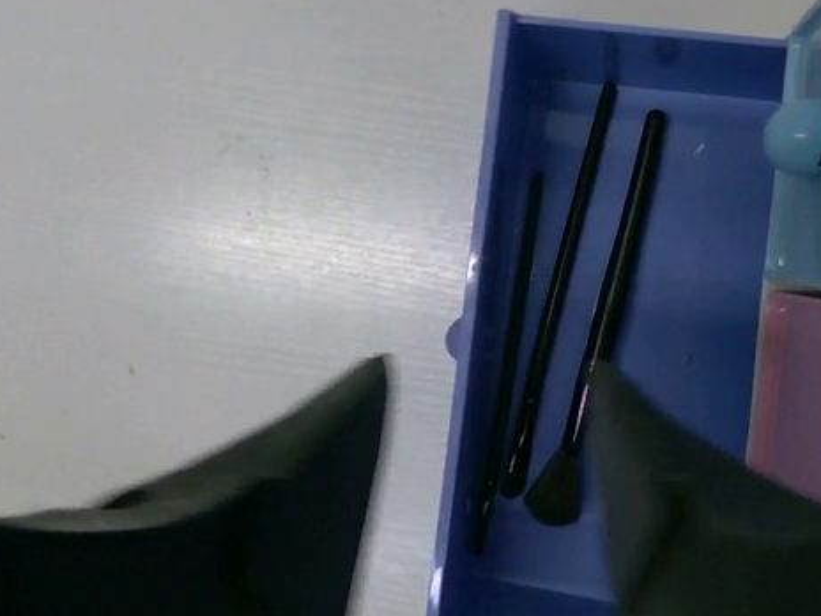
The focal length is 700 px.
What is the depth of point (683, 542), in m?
0.067
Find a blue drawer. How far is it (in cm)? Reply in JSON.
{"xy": [522, 615], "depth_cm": 28.0}
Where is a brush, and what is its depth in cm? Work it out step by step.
Position in the image: (519, 461)
Edge pixels: (510, 497), (607, 83)
Span in the image = √((607 - 510)² + (497 - 83)²) = 425 px
Real span ≈ 17.8 cm
Depth = focal length · real span / span in the image = 700 · 17.8 / 425 = 29.3 cm
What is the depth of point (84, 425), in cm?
32.2
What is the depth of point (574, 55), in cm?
25.1
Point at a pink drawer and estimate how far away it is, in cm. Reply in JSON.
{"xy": [809, 340], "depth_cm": 17.0}
